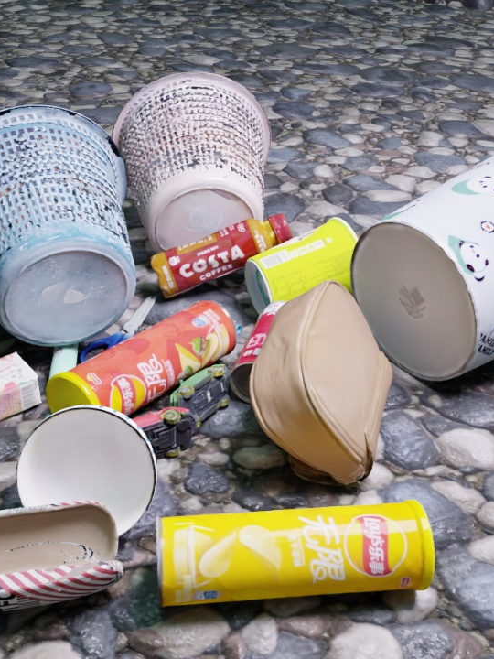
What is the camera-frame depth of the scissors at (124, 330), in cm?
98.0
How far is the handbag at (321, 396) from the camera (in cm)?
81.2
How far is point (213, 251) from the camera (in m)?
1.012
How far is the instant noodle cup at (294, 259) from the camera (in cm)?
101.0
